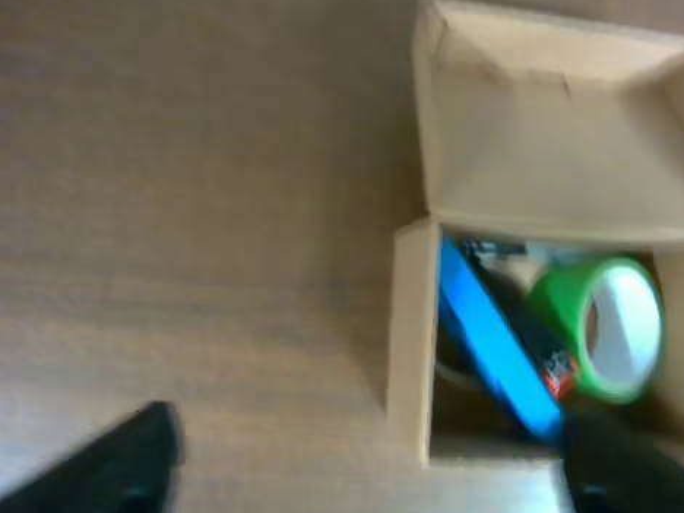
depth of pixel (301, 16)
~14.1 inches.
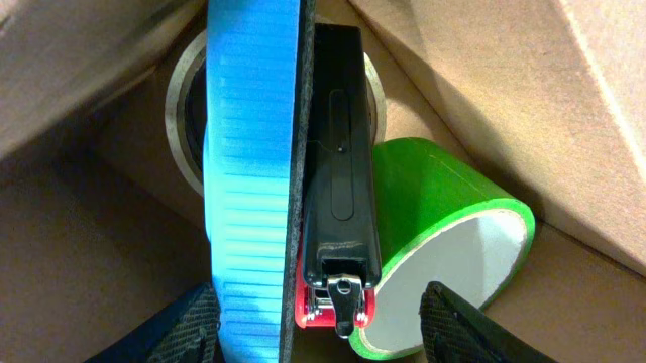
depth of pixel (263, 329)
~3.7 inches.
